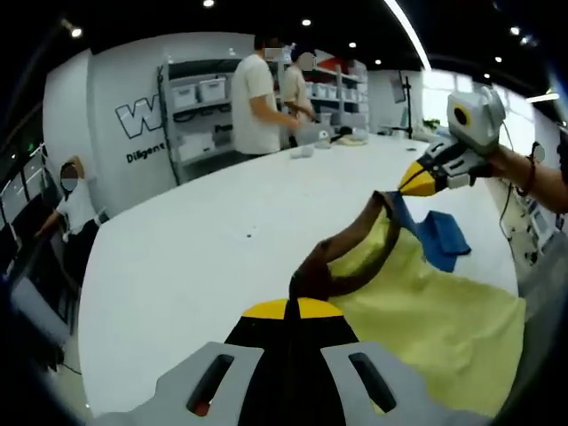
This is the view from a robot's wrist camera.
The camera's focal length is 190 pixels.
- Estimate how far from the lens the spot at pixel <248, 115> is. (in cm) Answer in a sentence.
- Its depth is about 118.6cm.
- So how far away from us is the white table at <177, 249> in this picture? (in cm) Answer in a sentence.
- It's roughly 36.7cm from the lens.
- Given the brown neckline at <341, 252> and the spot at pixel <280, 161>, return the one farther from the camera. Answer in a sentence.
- The spot at pixel <280, 161> is the more distant one.
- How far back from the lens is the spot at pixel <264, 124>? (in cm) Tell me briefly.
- 121.5cm from the camera.
